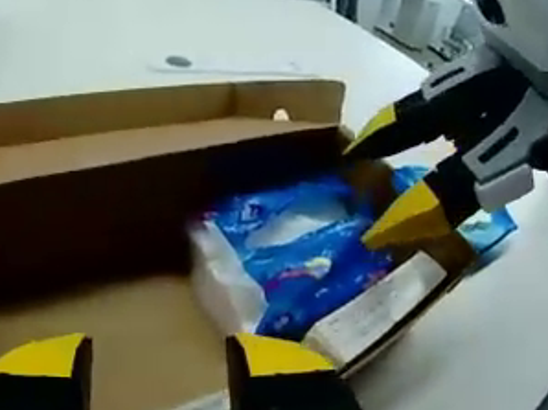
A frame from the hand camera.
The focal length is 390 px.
| the soft blue-and-white pack at pixel (296, 254) depth estimate | 9.5 inches |
| farther from viewpoint point (315, 280) vs point (129, 8) | point (129, 8) |
| distance the brown cardboard shoe box at pixel (57, 192) to the soft blue-and-white pack at pixel (296, 254) | 5.8 inches |
